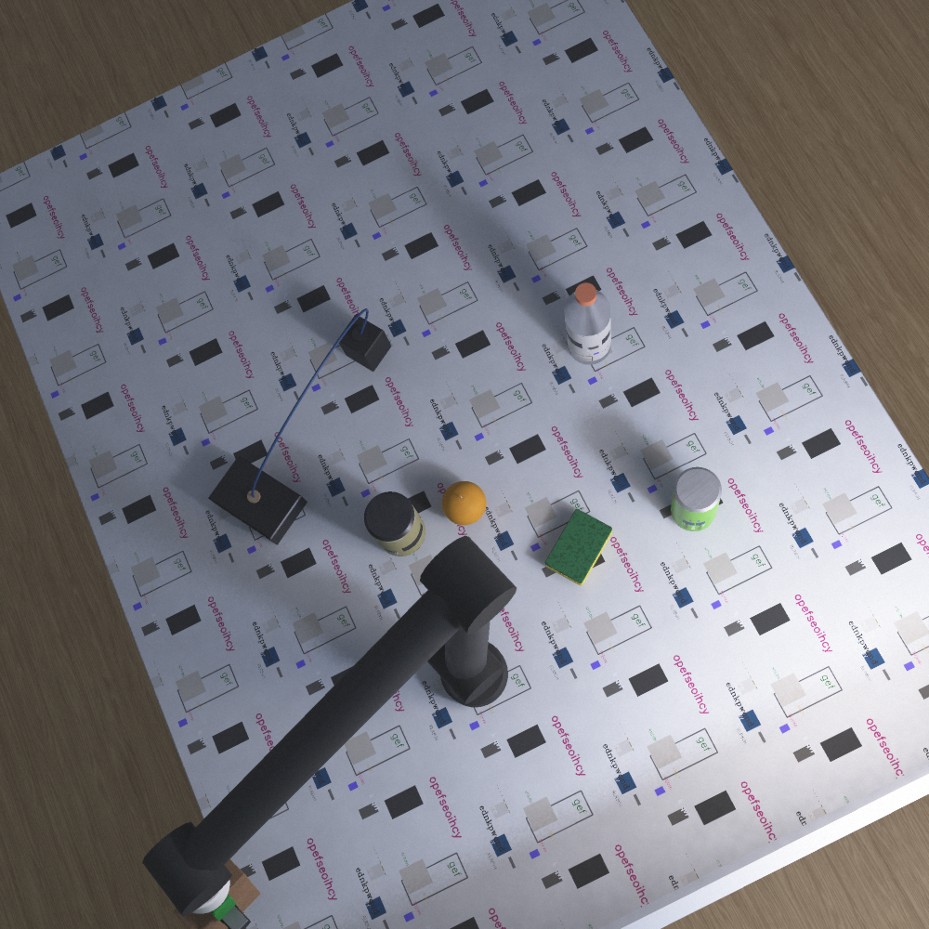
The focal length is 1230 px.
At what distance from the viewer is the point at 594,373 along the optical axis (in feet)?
6.238

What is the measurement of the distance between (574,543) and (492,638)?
0.603ft

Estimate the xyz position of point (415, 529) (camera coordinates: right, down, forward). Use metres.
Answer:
(-0.071, 0.095, 1.786)

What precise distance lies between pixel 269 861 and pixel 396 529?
1.668 ft

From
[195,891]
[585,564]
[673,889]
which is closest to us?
[195,891]

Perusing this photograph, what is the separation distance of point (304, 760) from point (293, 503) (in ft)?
1.799

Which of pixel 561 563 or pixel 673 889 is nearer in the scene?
pixel 673 889

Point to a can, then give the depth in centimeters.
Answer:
(395,523), 175.9 centimeters

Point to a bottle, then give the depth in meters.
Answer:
[588, 324], 1.768 meters

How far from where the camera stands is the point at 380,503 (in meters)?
1.770

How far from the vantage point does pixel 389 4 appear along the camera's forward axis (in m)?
2.140

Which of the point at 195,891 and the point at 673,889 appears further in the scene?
the point at 673,889

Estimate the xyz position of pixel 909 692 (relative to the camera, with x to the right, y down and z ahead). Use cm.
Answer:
(62.1, 31.8, 171.1)

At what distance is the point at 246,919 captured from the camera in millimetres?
1594

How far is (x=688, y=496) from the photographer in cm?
170.4

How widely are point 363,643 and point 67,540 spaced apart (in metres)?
1.224

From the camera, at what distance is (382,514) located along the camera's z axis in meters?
1.765

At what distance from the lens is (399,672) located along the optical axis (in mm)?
1357

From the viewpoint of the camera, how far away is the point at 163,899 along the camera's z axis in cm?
253.8
